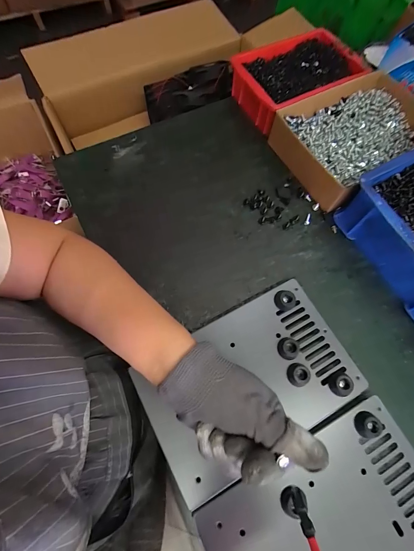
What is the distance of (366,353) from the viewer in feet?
1.08

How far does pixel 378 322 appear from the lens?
0.34 m

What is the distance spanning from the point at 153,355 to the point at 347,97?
19.40 inches

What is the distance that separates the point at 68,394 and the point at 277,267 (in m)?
0.28

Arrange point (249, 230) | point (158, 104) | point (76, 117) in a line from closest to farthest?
point (249, 230) → point (158, 104) → point (76, 117)

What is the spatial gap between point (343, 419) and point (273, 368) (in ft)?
0.29

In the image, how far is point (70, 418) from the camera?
23.5 cm

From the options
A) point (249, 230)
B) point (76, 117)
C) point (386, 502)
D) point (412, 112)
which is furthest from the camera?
point (76, 117)

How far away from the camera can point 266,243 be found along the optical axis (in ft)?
1.25

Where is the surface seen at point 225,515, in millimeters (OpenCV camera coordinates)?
(17, 231, 260)

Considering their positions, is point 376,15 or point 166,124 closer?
point 166,124

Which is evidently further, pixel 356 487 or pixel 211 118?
pixel 211 118

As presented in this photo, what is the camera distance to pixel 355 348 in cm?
33.2

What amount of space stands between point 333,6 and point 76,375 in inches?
41.98

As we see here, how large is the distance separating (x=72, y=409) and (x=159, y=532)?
0.29 m

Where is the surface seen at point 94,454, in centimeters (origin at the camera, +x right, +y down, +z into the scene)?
(-12.2, 19.5, 29.4)

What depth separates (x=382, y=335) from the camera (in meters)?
0.34

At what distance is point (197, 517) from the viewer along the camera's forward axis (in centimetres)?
25.7

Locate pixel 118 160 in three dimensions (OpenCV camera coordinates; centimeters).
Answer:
(-13.8, -17.9, 42.2)

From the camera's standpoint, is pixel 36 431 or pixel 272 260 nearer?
pixel 36 431

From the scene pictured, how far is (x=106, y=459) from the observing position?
0.30 m

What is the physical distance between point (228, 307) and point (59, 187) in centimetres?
62.4

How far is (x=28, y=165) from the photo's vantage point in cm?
76.2
